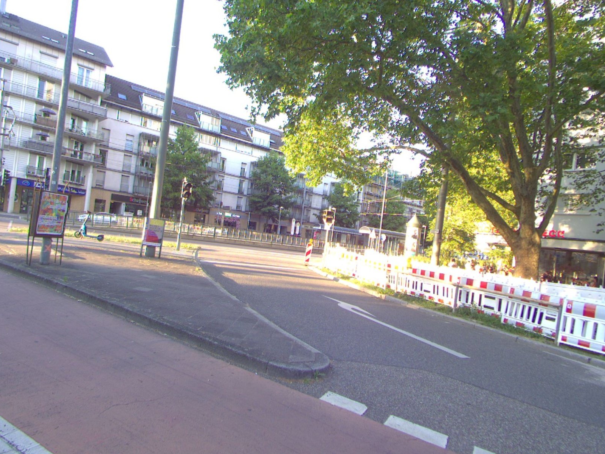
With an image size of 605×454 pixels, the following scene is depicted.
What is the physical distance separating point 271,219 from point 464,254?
119 feet

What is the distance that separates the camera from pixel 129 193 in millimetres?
51383

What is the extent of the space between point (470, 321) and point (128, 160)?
170 ft

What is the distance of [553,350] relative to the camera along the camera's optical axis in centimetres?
769

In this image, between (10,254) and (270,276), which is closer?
(10,254)

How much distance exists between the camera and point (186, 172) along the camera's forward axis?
175 ft

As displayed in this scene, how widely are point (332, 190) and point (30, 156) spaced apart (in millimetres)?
50521

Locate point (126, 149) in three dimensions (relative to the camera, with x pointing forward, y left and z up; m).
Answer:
(51.28, 24.61, 10.39)

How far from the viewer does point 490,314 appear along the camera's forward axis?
985cm

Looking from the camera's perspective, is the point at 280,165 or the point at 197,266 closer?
the point at 197,266

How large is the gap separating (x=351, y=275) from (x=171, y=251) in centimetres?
831

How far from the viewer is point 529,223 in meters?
16.0

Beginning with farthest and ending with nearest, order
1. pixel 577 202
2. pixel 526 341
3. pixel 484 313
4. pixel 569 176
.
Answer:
1. pixel 577 202
2. pixel 569 176
3. pixel 484 313
4. pixel 526 341

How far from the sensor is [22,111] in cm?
4029

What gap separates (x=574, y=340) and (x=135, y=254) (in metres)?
12.2

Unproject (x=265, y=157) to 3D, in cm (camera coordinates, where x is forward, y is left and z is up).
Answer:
(6094, 619, 1092)

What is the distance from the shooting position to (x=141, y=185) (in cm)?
5256

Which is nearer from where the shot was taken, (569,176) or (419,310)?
(419,310)

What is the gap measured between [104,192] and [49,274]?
4796 cm

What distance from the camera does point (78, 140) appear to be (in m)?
45.2

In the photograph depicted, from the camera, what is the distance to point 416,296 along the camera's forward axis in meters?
12.1

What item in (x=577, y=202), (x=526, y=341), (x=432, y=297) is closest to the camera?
(x=526, y=341)

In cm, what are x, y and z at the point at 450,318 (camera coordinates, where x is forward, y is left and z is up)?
(979, -380, -229)
